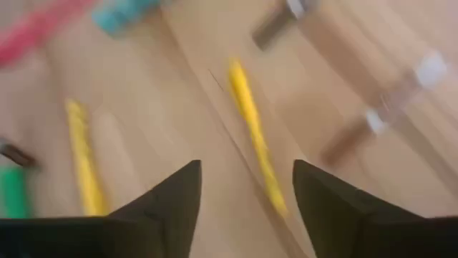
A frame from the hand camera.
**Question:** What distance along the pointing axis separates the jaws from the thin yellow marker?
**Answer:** about 3.6 inches

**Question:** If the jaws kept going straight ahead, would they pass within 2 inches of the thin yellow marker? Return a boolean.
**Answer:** true

